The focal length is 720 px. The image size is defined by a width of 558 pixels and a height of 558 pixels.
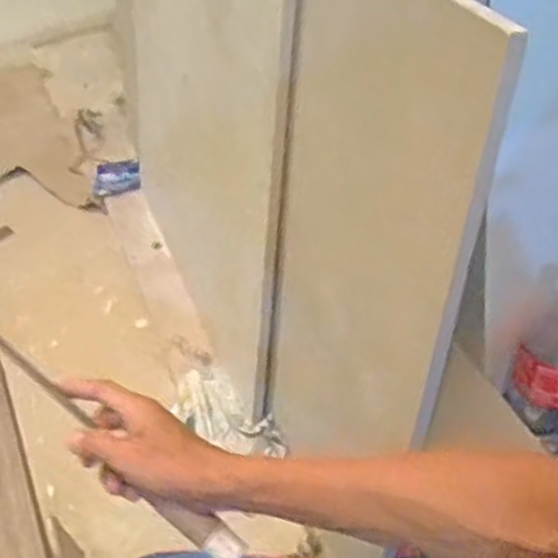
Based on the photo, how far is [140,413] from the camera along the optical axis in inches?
22.17

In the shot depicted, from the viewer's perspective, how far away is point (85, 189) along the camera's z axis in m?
1.66

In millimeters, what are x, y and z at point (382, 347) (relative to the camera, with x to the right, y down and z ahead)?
(100, 65, 679)

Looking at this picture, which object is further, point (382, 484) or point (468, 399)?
point (468, 399)

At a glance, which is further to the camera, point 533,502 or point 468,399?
point 468,399

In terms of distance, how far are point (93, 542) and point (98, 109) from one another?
121.8 cm

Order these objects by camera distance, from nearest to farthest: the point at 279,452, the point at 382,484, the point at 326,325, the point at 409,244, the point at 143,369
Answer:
the point at 382,484, the point at 409,244, the point at 326,325, the point at 279,452, the point at 143,369

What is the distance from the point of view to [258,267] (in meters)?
0.95

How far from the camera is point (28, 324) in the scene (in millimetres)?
1394

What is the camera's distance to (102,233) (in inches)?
60.33

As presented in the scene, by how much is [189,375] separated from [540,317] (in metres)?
0.56

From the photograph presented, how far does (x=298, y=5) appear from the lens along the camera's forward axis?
705 mm

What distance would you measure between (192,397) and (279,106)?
0.52 meters

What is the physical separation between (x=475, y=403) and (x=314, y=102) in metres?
0.46

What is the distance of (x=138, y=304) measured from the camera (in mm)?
1353

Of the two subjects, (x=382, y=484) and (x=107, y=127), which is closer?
(x=382, y=484)

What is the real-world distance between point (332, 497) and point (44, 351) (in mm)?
946

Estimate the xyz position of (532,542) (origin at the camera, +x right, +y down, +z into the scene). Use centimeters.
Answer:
(15.6, 16.2, 43.2)

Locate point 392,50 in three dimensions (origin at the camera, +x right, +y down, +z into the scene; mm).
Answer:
(92, -184, 566)

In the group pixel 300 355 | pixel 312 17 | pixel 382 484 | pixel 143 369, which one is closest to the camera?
pixel 382 484

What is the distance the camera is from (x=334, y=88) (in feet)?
2.20

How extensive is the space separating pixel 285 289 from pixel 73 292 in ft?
2.15

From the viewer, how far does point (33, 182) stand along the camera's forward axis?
1722 millimetres
